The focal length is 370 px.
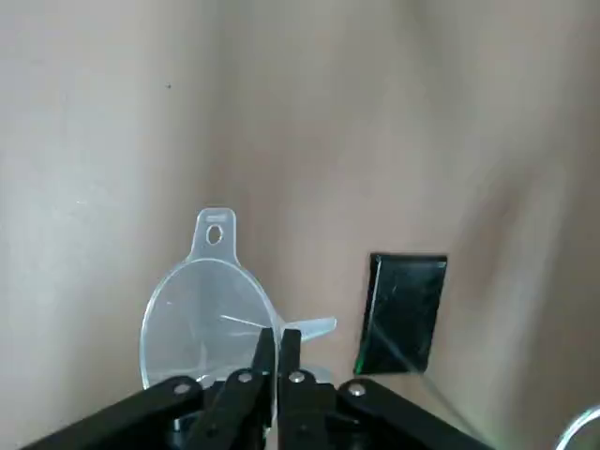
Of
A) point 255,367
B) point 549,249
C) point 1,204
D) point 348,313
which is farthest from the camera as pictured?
point 549,249

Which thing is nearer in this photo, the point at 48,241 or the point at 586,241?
the point at 48,241

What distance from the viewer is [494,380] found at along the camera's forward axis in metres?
0.681

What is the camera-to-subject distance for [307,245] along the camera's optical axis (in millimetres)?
534

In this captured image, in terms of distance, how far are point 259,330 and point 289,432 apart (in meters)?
0.120

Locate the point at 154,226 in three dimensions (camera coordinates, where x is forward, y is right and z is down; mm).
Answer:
(478, -194, -5)

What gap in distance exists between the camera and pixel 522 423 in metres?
0.726

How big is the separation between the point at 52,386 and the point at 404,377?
1.761 feet

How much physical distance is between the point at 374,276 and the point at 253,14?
0.398m

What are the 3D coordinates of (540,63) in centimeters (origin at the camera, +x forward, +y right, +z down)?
(56.2, 37.2, -26.0)

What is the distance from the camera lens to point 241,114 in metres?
0.475

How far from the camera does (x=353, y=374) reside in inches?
23.70

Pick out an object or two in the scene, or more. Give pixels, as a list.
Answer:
- clear funnel [207, 315]

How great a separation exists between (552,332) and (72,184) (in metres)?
0.841

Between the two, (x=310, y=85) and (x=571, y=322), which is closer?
(x=310, y=85)

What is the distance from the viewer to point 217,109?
18.34 inches

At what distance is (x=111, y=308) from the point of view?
487 mm

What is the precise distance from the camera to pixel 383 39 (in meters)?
0.497
